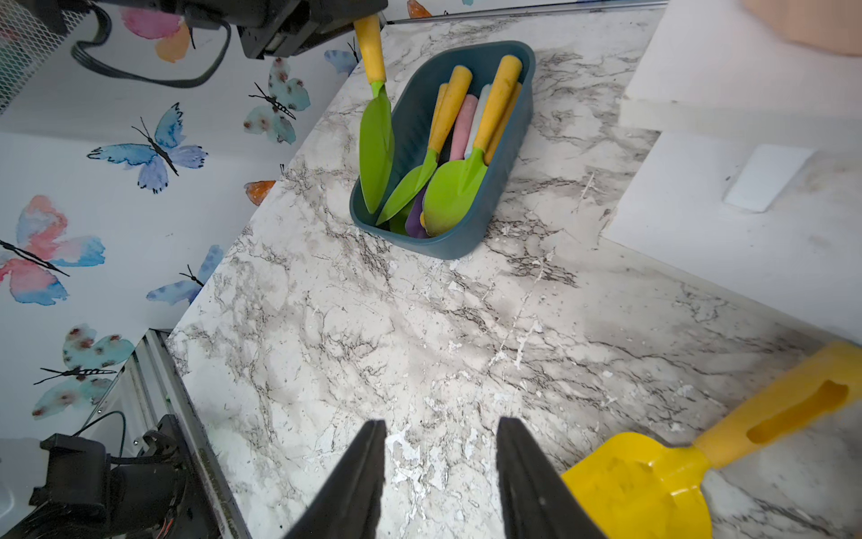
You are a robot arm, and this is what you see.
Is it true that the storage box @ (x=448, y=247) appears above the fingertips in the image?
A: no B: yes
B
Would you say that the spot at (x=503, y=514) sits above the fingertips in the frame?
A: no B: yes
A
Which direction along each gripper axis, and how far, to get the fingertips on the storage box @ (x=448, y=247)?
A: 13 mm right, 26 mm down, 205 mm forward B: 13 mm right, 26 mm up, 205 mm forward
A
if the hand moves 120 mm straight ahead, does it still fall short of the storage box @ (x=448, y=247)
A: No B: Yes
B
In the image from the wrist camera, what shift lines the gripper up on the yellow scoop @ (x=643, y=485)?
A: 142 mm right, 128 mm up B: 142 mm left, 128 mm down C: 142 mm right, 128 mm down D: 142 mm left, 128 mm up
C
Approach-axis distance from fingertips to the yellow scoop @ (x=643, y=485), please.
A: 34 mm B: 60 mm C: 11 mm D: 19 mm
B
